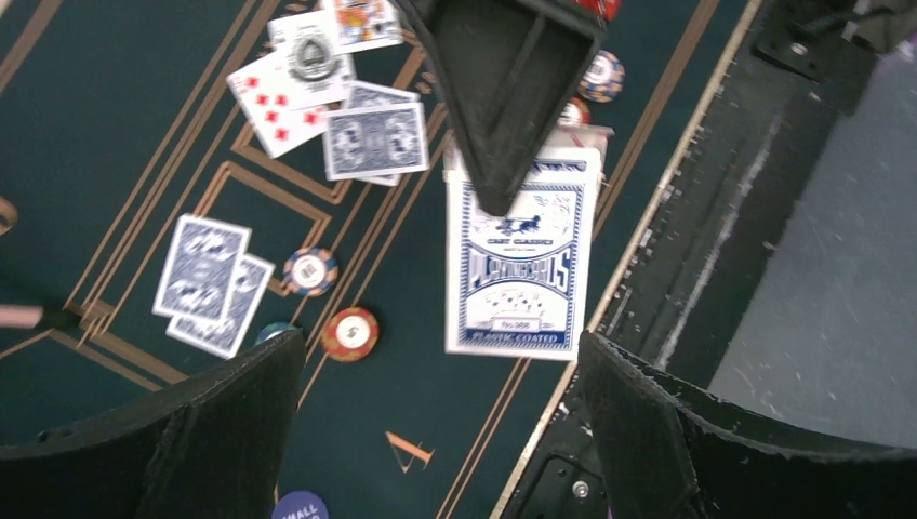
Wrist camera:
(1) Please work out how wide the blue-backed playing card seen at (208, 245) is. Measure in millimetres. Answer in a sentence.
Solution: The physical width of the blue-backed playing card seen at (208, 245) comes out to 60 millimetres.
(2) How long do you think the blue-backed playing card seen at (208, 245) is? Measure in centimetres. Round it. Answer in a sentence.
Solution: The real-world length of the blue-backed playing card seen at (208, 245) comes to approximately 9 centimetres.
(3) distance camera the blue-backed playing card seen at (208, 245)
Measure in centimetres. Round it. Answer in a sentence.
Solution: In this image, the depth of the blue-backed playing card seen at (208, 245) is roughly 40 centimetres.
